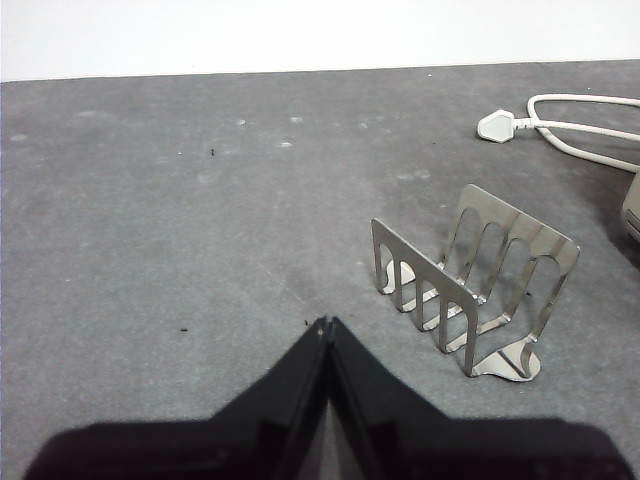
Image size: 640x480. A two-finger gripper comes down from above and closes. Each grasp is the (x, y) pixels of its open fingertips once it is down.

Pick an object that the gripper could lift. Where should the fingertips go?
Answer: [[486, 258], [516, 245]]

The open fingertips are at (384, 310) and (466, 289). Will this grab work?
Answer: Yes

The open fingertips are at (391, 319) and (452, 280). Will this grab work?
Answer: Yes

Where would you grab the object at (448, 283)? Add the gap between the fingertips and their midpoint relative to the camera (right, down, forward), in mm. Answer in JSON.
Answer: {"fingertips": [[358, 286], [478, 298]], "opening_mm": 66, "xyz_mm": [50, 29, 254]}

